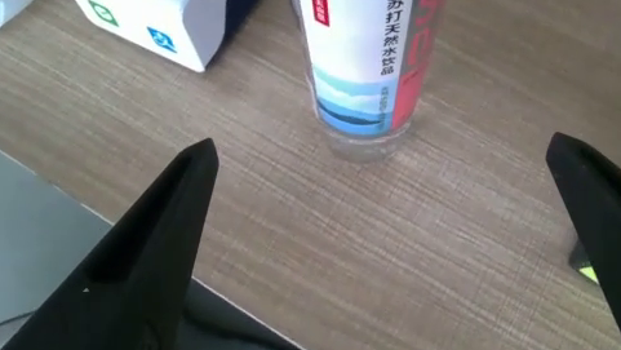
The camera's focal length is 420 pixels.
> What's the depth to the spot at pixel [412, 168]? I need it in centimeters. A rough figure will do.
26
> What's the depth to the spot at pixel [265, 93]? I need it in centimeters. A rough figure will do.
28
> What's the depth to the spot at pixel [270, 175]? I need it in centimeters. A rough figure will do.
26
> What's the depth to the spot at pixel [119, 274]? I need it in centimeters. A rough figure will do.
8
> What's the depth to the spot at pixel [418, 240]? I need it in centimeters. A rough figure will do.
24
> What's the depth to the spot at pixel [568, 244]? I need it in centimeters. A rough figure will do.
23
